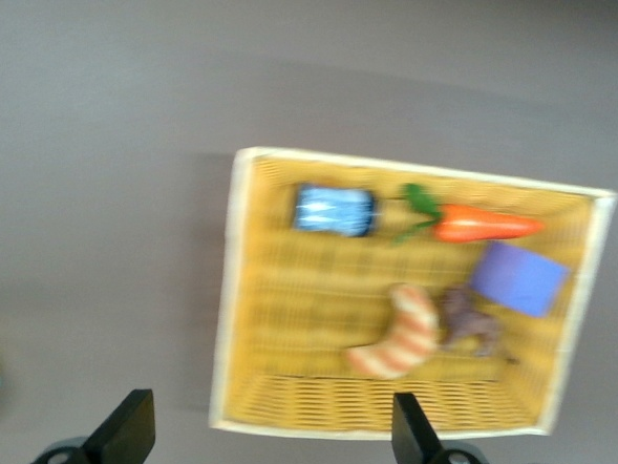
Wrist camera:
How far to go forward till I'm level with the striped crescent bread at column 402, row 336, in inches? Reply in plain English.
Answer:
11.2 inches along the approach axis.
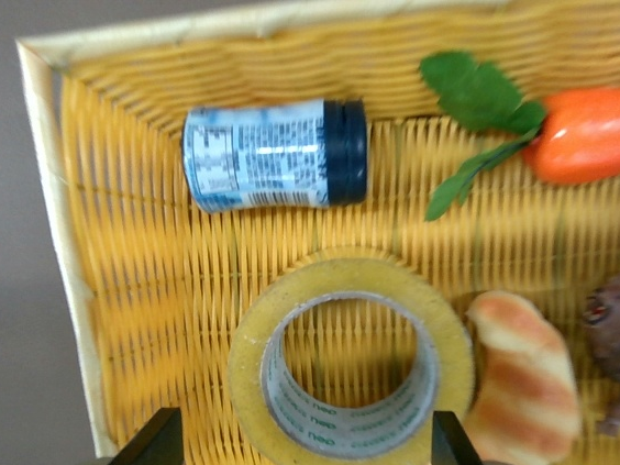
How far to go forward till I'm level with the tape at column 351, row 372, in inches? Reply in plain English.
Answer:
3.3 inches along the approach axis.
